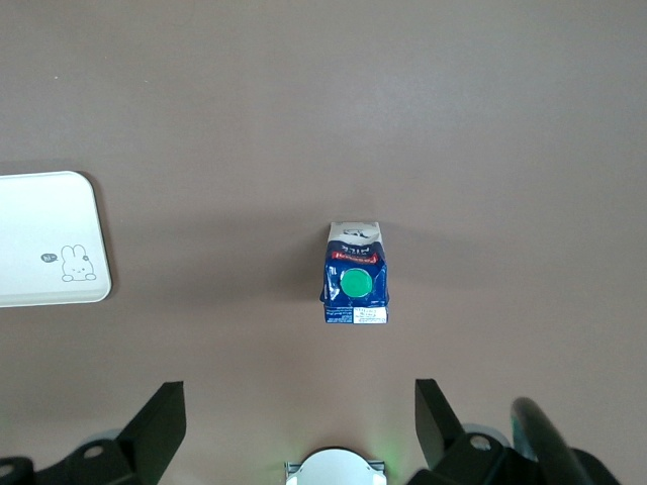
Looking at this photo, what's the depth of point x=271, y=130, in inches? ~23.5 inches.
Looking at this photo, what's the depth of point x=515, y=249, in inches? ~24.7 inches.
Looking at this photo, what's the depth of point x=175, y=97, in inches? ~23.3 inches.
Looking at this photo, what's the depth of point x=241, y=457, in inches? ~29.1 inches.
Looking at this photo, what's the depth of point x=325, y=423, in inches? ~28.1 inches.
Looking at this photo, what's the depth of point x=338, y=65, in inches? ~22.5 inches.
